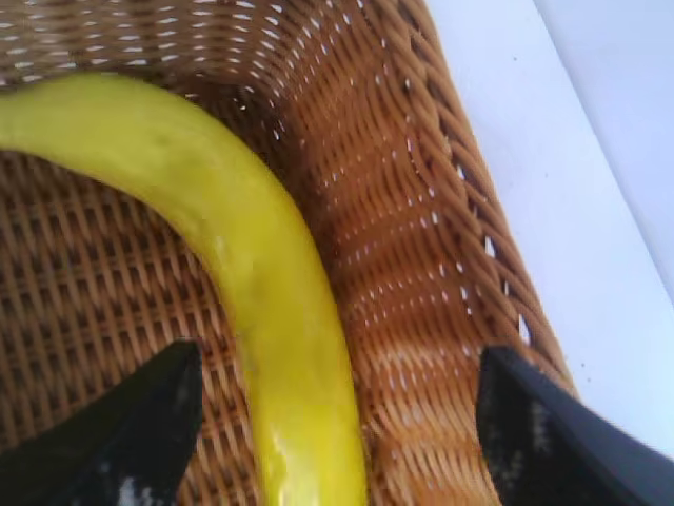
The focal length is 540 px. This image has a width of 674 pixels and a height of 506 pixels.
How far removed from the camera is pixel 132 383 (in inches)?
3.77

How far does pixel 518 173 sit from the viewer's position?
247 mm

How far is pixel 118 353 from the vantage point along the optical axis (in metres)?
0.199

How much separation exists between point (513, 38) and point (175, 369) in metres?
0.231

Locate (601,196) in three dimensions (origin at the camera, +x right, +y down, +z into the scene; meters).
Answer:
(0.126, -0.022, 0.262)

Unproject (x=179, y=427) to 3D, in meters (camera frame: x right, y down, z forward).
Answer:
(-0.031, 0.036, 0.106)

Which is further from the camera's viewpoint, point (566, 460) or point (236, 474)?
point (236, 474)

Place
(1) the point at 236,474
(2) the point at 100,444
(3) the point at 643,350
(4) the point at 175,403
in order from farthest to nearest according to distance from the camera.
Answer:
1. (3) the point at 643,350
2. (1) the point at 236,474
3. (4) the point at 175,403
4. (2) the point at 100,444

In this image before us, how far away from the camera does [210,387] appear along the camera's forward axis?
206 millimetres

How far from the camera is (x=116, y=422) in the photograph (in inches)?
3.28

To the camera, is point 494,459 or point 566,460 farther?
point 494,459

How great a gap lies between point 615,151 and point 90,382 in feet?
0.844

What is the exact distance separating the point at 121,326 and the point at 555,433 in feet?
0.535

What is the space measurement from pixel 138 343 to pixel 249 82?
111 mm

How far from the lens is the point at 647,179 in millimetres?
275

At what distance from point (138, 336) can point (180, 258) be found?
33 millimetres

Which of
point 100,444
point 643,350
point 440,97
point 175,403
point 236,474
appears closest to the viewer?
point 100,444

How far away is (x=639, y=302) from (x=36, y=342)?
0.843ft

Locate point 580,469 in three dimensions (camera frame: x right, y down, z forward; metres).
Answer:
(0.034, 0.032, 0.077)

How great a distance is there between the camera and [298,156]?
0.713ft

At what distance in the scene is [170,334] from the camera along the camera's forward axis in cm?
20.5

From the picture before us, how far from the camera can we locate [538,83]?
0.262 metres

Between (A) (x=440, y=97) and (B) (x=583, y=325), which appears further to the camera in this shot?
(B) (x=583, y=325)
